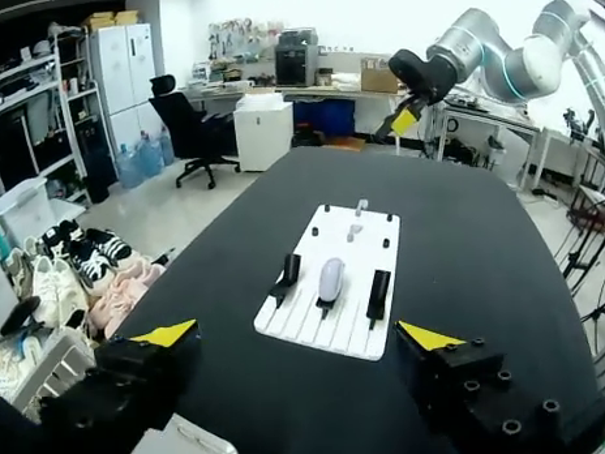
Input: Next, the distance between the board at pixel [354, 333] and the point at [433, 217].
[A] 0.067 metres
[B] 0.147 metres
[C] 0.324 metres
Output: [C]
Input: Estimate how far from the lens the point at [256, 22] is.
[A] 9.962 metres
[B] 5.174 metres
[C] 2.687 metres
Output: [C]
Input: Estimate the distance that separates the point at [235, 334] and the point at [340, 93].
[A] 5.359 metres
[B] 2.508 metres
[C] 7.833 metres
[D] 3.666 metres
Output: [B]
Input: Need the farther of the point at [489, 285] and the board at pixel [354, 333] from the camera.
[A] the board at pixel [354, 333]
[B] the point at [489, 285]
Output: [B]
